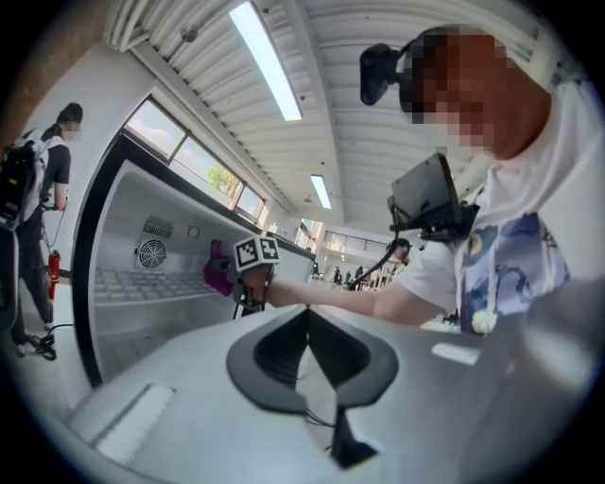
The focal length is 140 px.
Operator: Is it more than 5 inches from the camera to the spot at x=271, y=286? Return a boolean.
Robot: True
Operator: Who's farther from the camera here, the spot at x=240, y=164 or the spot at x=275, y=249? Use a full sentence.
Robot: Ranking the spot at x=240, y=164 and the spot at x=275, y=249 by depth, the farther comes out as the spot at x=240, y=164.
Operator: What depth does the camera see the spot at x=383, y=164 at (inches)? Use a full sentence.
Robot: The estimated depth of the spot at x=383, y=164 from the camera is 70 inches.
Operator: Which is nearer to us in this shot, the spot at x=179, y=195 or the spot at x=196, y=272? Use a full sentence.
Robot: Looking at the spot at x=179, y=195 and the spot at x=196, y=272, what sits nearer the lens is the spot at x=179, y=195.
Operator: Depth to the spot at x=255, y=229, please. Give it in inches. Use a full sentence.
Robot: The photo places the spot at x=255, y=229 at a depth of 16 inches.
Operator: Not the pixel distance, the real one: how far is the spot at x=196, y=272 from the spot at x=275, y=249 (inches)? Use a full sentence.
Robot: Measured in 3D, the distance from the spot at x=196, y=272 to the spot at x=275, y=249 is 12 inches.
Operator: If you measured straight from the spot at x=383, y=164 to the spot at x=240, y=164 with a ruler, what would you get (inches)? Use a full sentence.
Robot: The spot at x=240, y=164 lies at a distance from the spot at x=383, y=164 of about 101 inches.
